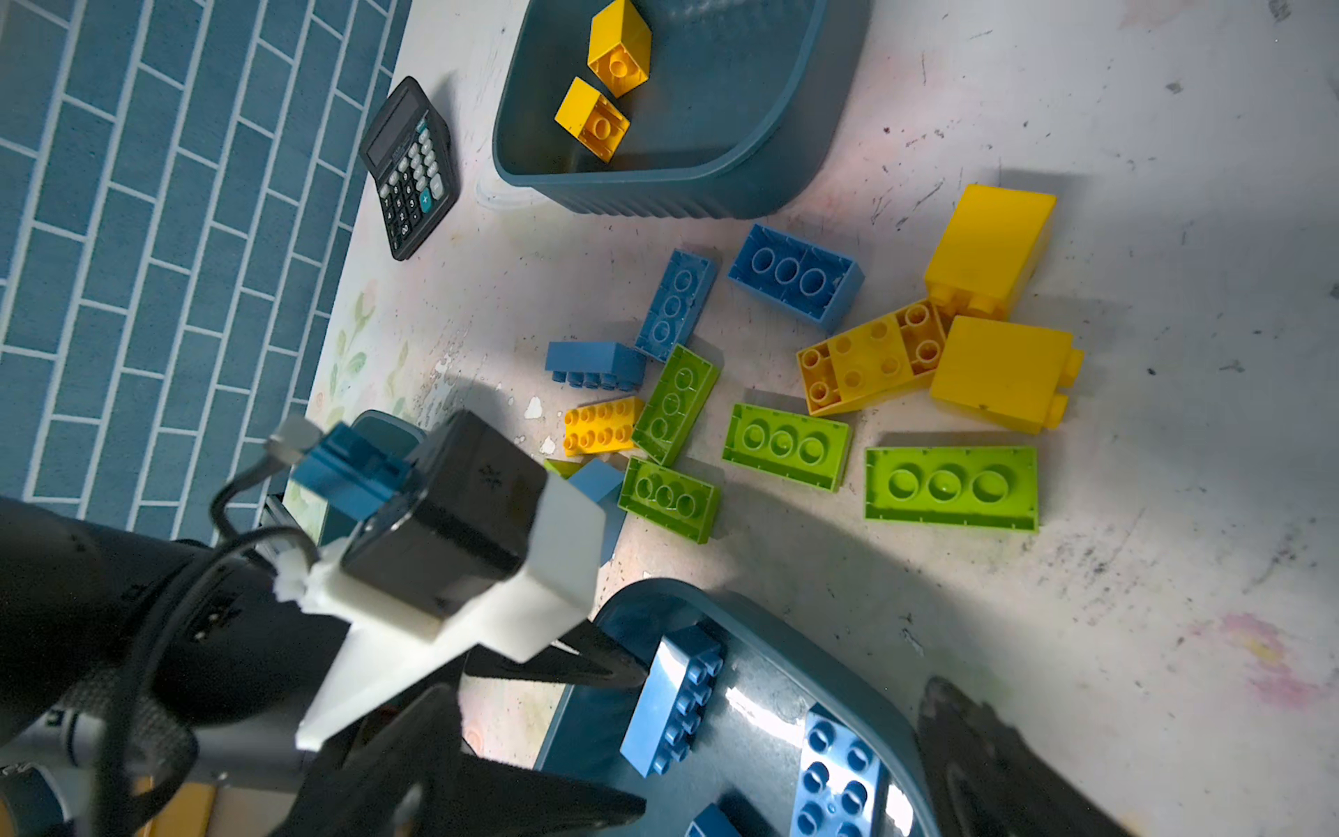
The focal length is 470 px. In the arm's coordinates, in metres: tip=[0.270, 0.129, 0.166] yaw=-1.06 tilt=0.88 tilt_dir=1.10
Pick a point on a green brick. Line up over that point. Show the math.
Green brick: at (955, 486)
Where the gripper would land: (862, 617)
Gap right in the image: about 0.045 m
Gap up in the image: about 0.052 m
Image right, in the arm's axes = (cos(yaw), sin(yaw)) = (cos(-1.06), sin(-1.06)) = (0.489, -0.872)
Image up, in the arm's axes = (-sin(yaw), cos(yaw)) = (0.872, 0.489)
Move = gap right * image right + gap up * image up = 0.045 * (0.489, -0.872) + 0.052 * (0.872, 0.489) = (0.067, -0.014) m
New position = tip + move = (0.270, 0.129) + (0.067, -0.014) = (0.337, 0.115) m
Length of the move = sqrt(0.067^2 + (-0.014)^2) = 0.068 m
Lined up before moving (within 0.02 m)? 0.068 >= 0.02, so no
